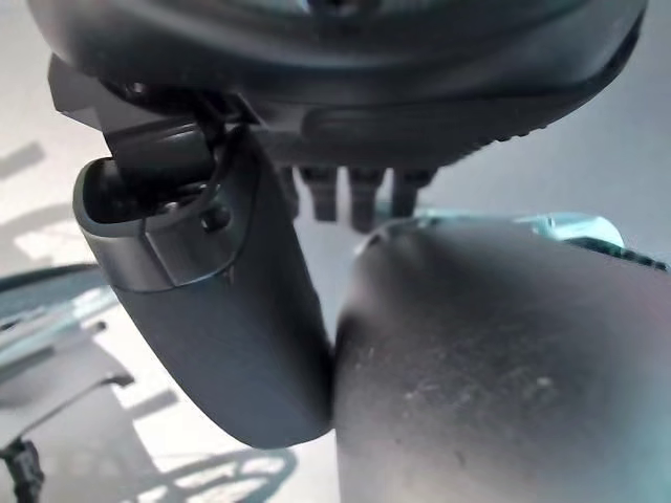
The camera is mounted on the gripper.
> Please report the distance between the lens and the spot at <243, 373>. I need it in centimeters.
6.8 centimeters
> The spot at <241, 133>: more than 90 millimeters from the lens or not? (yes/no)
no
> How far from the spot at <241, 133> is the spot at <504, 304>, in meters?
0.060 meters
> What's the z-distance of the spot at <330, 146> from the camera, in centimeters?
6.5 centimeters
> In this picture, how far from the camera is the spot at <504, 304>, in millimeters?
64 millimeters
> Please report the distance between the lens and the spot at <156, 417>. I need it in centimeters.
68.2 centimeters
